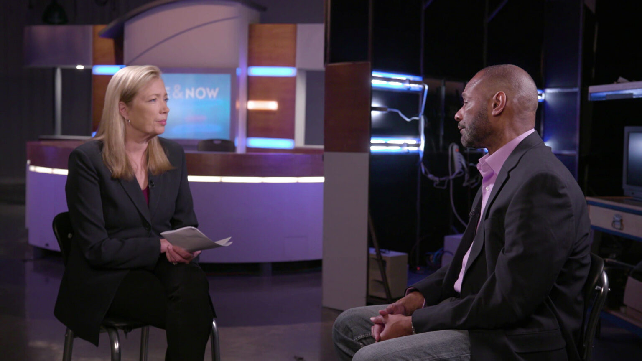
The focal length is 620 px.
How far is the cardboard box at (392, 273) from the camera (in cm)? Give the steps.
Edge pixels: (385, 249), (385, 298)
True size ~ 36.2 cm
Size in the image = 298 - 249 = 49 px
Depth = focal length * true size / size in the image = 620 * 36.2 / 49 = 458.0 cm
